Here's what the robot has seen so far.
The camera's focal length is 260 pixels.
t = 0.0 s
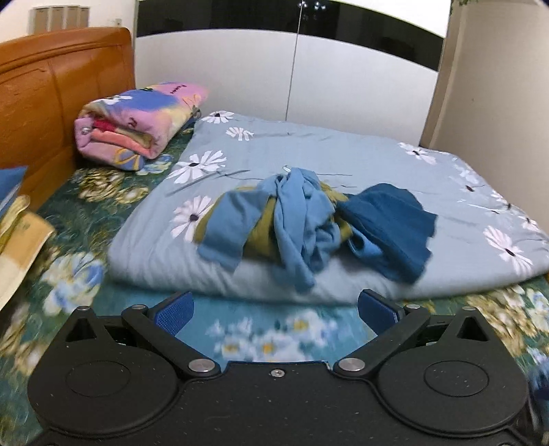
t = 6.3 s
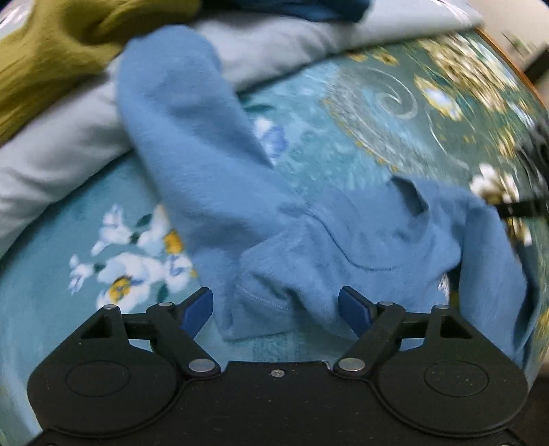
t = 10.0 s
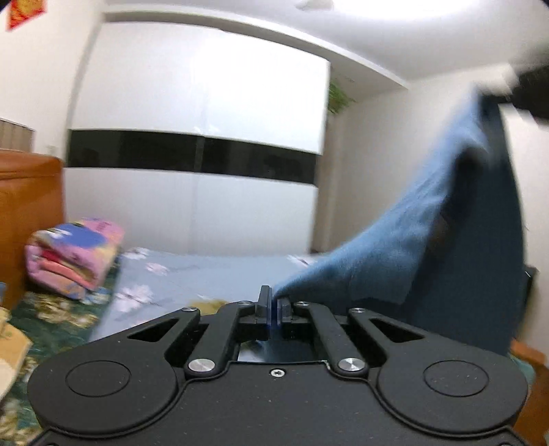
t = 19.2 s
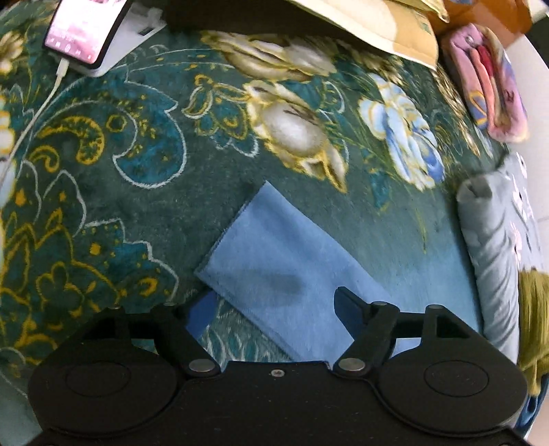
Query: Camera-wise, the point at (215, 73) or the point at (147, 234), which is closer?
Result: the point at (147, 234)
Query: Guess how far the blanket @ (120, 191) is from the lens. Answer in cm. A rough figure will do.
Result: About 14 cm.
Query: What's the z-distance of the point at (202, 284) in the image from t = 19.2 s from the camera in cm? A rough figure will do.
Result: Close to 16 cm.
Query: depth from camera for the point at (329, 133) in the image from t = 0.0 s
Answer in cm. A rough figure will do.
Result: Roughly 124 cm.
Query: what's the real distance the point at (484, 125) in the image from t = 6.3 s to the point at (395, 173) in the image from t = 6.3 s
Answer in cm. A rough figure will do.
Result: Roughly 26 cm.
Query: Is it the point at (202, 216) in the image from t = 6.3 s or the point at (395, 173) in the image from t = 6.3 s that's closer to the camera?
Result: The closer one is the point at (202, 216) in the image from t = 6.3 s.
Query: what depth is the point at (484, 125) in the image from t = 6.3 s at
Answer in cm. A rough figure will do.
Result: That's 29 cm.
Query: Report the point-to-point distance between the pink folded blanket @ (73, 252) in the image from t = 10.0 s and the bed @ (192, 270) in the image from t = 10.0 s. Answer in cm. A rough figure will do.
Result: Roughly 66 cm in a straight line.
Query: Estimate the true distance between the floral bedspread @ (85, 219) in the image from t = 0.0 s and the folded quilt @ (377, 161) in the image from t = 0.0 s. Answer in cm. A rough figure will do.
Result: Roughly 113 cm in a straight line.
